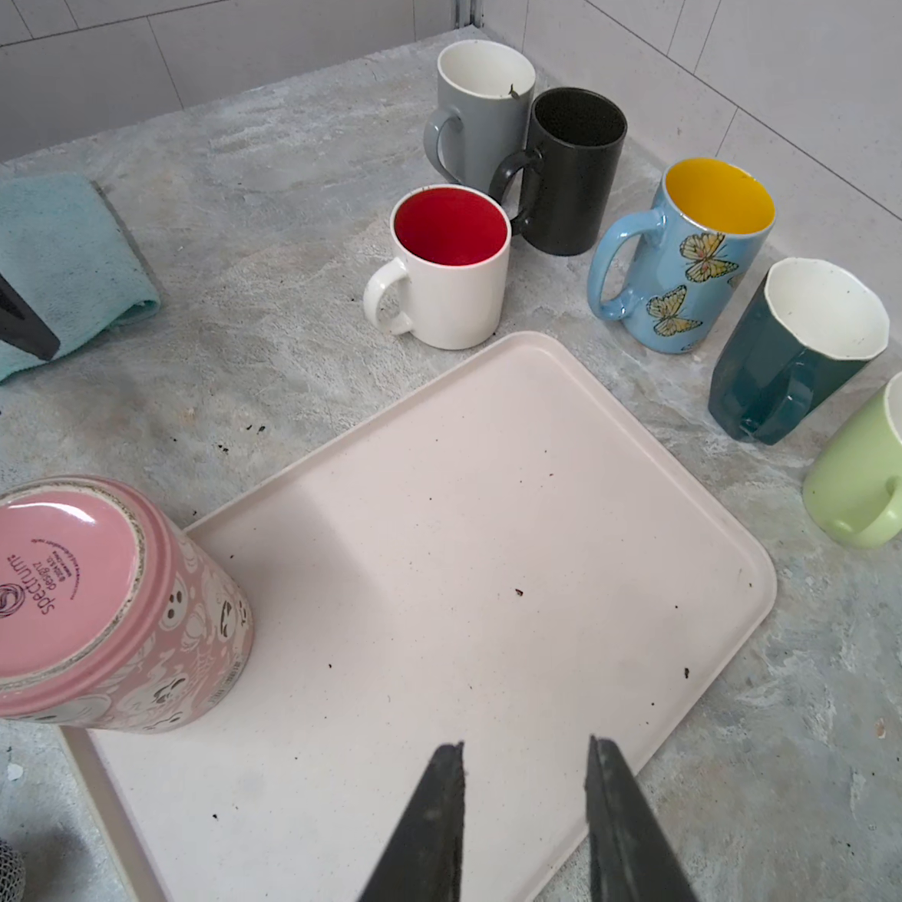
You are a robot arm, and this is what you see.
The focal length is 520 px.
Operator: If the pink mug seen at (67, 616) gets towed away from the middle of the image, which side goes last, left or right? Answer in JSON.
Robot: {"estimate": "right"}
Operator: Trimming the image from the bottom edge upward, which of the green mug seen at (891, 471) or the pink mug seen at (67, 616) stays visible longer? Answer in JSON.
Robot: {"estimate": "the green mug"}
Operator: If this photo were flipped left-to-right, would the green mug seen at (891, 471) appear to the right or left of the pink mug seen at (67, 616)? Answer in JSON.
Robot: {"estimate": "left"}
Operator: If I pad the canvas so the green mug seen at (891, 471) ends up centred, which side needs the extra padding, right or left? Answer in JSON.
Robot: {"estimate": "right"}
